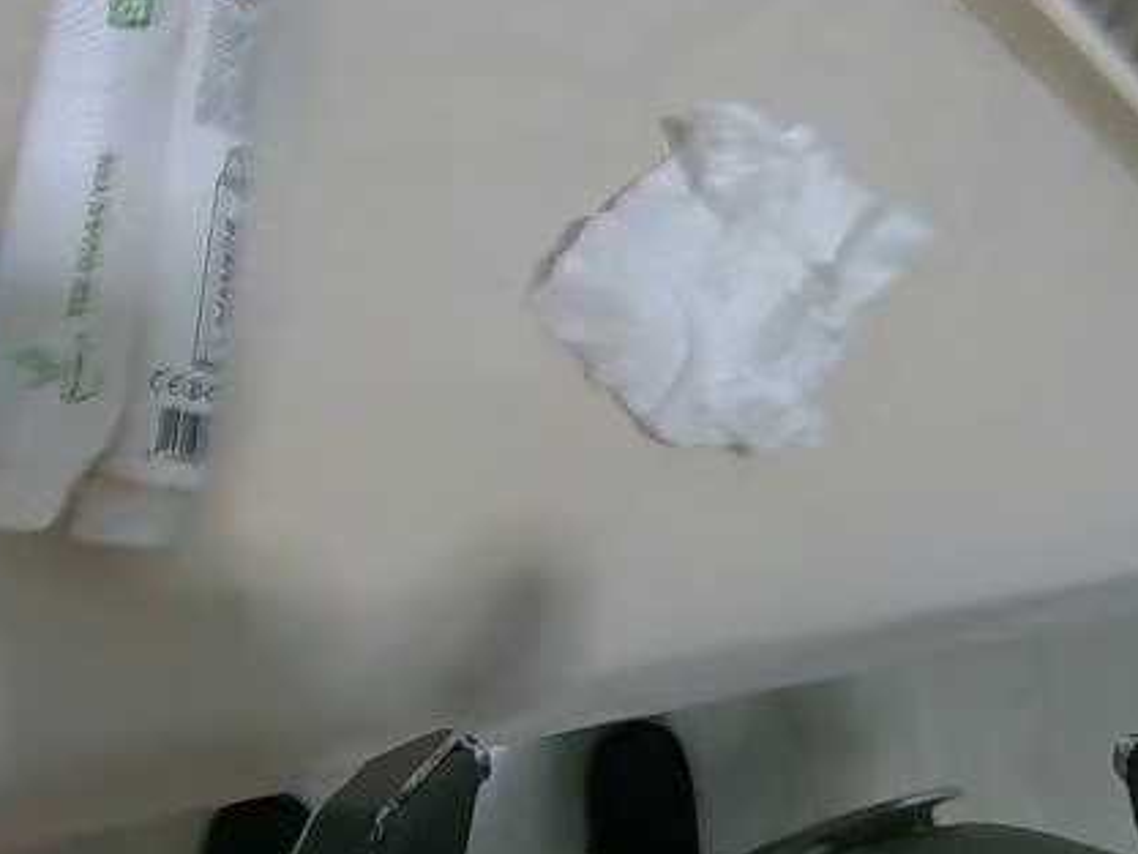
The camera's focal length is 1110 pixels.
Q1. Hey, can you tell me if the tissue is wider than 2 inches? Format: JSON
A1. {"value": true}

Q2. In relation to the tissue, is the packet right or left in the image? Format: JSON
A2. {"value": "left"}

